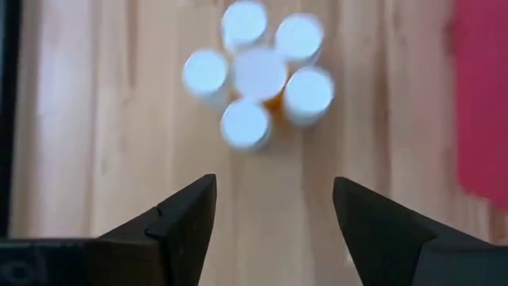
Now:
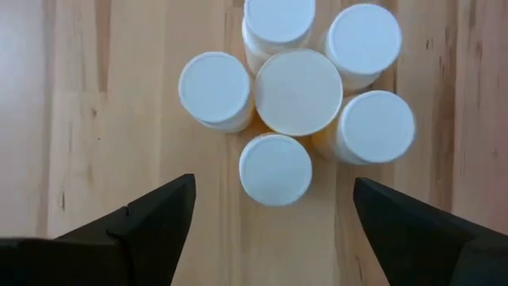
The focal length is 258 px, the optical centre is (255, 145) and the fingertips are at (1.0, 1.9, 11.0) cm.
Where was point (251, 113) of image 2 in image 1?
[232, 89]
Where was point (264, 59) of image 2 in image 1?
[236, 53]
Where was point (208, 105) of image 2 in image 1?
[202, 81]
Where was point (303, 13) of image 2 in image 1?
[258, 22]
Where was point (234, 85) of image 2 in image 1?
[218, 68]
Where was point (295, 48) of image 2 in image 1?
[256, 46]
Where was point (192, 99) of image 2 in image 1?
[192, 78]
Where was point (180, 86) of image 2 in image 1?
[185, 71]
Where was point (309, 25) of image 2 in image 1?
[263, 30]
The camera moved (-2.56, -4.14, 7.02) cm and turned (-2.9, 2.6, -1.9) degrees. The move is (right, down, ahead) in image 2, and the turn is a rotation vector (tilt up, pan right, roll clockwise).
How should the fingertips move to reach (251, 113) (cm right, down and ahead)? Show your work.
In image 1: (232, 89)
Lens distortion: small
With the camera's turn undone = (232, 89) rotated by (2.9, -2.6, 1.9) degrees = (222, 74)
Parallax in y = 74 − 113 = -39 px
Pixels from centre = 74 − 145 = -71 px
Depth = (focal length × move down − pixels from centre × move ahead) ÷ parallax = (258 × (-4.14) − (-71) × 7.02) ÷ (-39) = (-1068.12 − (-498.42)) ÷ (-39) = -569.7 ÷ (-39) = 14.6 cm
Right of the camera = (x − centre x) × depth ÷ focal length = (251 − 255) × 14.6 ÷ 258 = -0.2 cm
Down from the camera = (y − centre y) × depth ÷ focal length = (113 − 145) × 14.6 ÷ 258 = -1.8 cm
From the fingertips = (right, down, depth) − fingertips = (-0.2, -1.8, 14.6) − (1.0, 1.9, 11.0) = (-1.2, -3.7, 3.6) cm
Between the fingers? no
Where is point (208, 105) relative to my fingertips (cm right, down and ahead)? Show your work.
In image 1: (202, 81)
Lens distortion: small
With the camera's turn undone = (202, 81) rotated by (2.9, -2.6, 1.9) degrees = (191, 64)
Parallax in y = 64 − 105 = -41 px
Pixels from centre = 64 − 145 = -81 px
Depth = (focal length × move down − pixels from centre × move ahead) ÷ parallax = (258 × (-4.14) − (-81) × 7.02) ÷ (-41) = (-1068.12 − (-568.62)) ÷ (-41) = -499.5 ÷ (-41) = 12.2 cm
Right of the camera = (x − centre x) × depth ÷ focal length = (208 − 255) × 12.2 ÷ 258 = -2.2 cm
Down from the camera = (y − centre y) × depth ÷ focal length = (105 − 145) × 12.2 ÷ 258 = -1.9 cm
From the fingertips = (right, down, depth) − fingertips = (-2.2, -1.9, 12.2) − (1.0, 1.9, 11.0) = (-3.2, -3.8, 1.2) cm
Between the fingers? no
